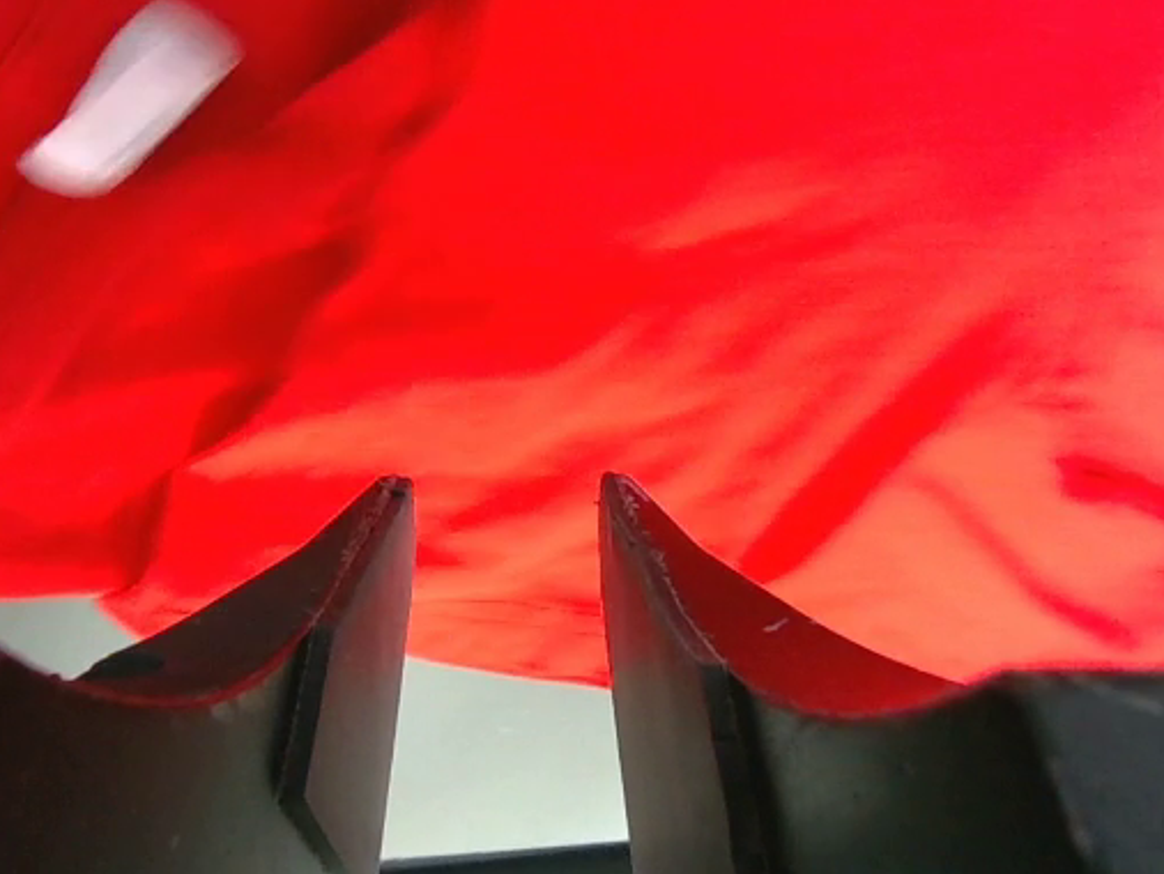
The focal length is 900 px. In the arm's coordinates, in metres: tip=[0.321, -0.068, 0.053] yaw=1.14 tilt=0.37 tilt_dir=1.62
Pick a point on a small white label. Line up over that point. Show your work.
Small white label: pixel (171, 54)
Where the gripper would land: (449, 375)
Offset right in the picture ≈ -0.035 m
Offset up in the picture ≈ 0.070 m
Picture right, in the arm's axes = (cos(yaw), sin(yaw)) = (cos(1.14), sin(1.14)) = (0.418, 0.909)
Picture up, in the arm's axes = (-sin(yaw), cos(yaw)) = (-0.909, 0.418)
Move = offset right × picture right + offset up × picture up = -0.035 × (0.418, 0.909) + 0.070 × (-0.909, 0.418) = (-0.078, -0.003) m
New position = tip + move = (0.321, -0.068) + (-0.078, -0.003) = (0.243, -0.071) m
Length of the move = √((-0.078)² + (-0.003)²) = 0.078 m
Lined up to begin with (within 0.02 m)? 0.078 ≥ 0.02, so no
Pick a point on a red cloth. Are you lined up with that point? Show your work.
Red cloth: pixel (803, 217)
Where the gripper would land: (449, 375)
Offset right in the picture ≈ 0.073 m
Offset up in the picture ≈ 0.021 m
Picture right, in the arm's axes = (cos(yaw), sin(yaw)) = (cos(1.14), sin(1.14)) = (0.418, 0.909)
Picture up, in the arm's axes = (-sin(yaw), cos(yaw)) = (-0.909, 0.418)
Move = offset right × picture right + offset up × picture up = 0.073 × (0.418, 0.909) + 0.021 × (-0.909, 0.418) = (0.011, 0.075) m
New position = tip + move = (0.321, -0.068) + (0.011, 0.075) = (0.332, 0.007) m
Length of the move = √(0.011² + 0.075²) = 0.076 m
Lined up (within 0.02 m)? 0.076 ≥ 0.02, so no
